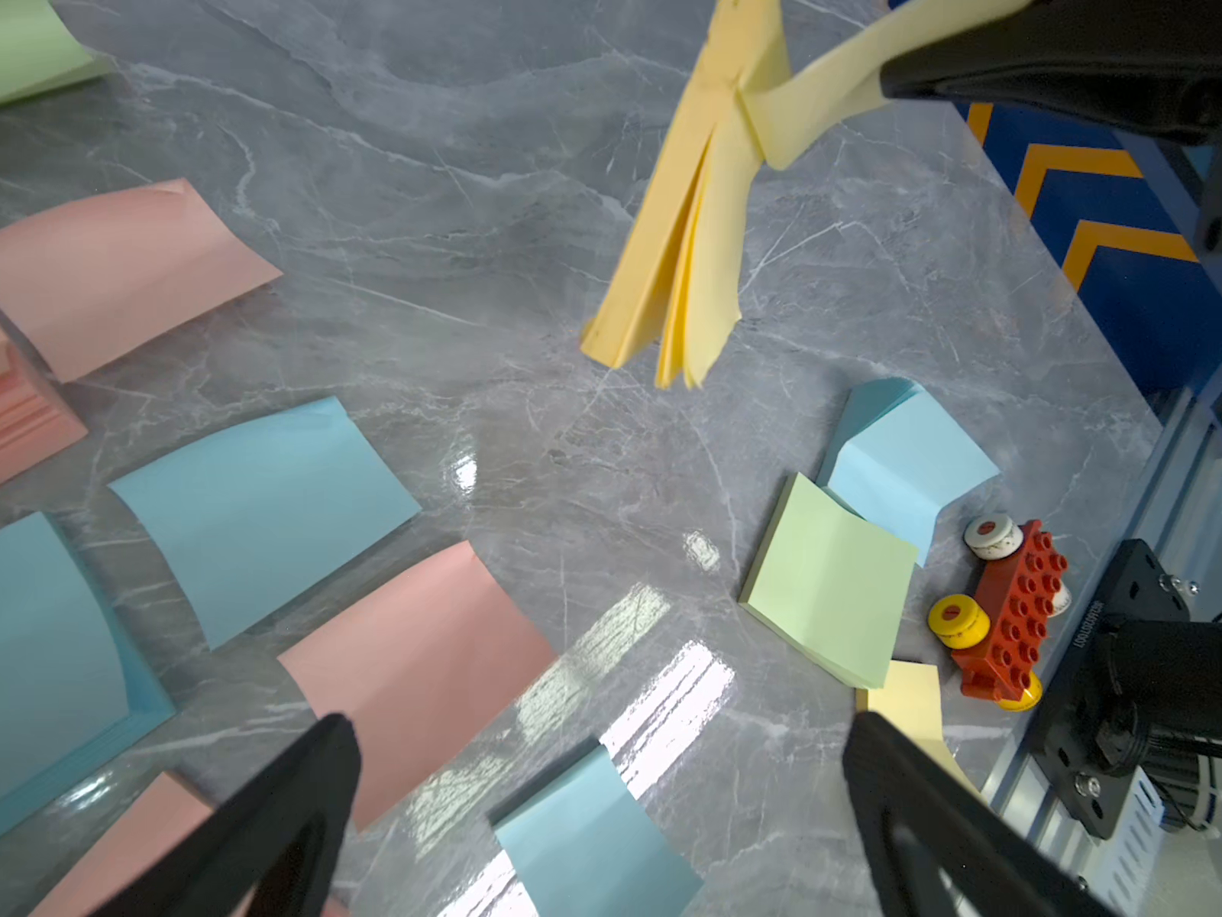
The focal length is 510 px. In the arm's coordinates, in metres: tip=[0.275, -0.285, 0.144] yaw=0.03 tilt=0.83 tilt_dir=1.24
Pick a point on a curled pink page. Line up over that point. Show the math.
Curled pink page: at (420, 667)
Going straight down, the gripper lands at: (503, 680)
Offset right in the picture ≈ -0.028 m
Offset up in the picture ≈ 0.004 m
Picture right, in the arm's axes = (cos(yaw), sin(yaw)) = (cos(0.03), sin(0.03)) = (1.000, 0.030)
Picture up, in the arm's axes = (-sin(yaw), cos(yaw)) = (-0.030, 1.000)
Move = offset right × picture right + offset up × picture up = -0.028 × (1.000, 0.030) + 0.004 × (-0.030, 1.000) = (-0.028, 0.003) m
Target = tip + move = (0.275, -0.285) + (-0.028, 0.003) = (0.247, -0.282) m
Length of the move = √((-0.028)² + 0.003²) = 0.028 m
Lined up to begin with (within 0.02 m)? 0.028 ≥ 0.02, so no
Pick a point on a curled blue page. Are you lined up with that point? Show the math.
Curled blue page: at (267, 509)
Going straight down, the gripper lands at: (503, 680)
Offset right in the picture ≈ -0.086 m
Offset up in the picture ≈ 0.058 m
Picture right, in the arm's axes = (cos(yaw), sin(yaw)) = (cos(0.03), sin(0.03)) = (1.000, 0.030)
Picture up, in the arm's axes = (-sin(yaw), cos(yaw)) = (-0.030, 1.000)
Move = offset right × picture right + offset up × picture up = -0.086 × (1.000, 0.030) + 0.058 × (-0.030, 1.000) = (-0.088, 0.055) m
Target = tip + move = (0.275, -0.285) + (-0.088, 0.055) = (0.187, -0.230) m
Length of the move = √((-0.088)² + 0.055²) = 0.104 m
Lined up (within 0.02 m)? 0.104 ≥ 0.02, so no
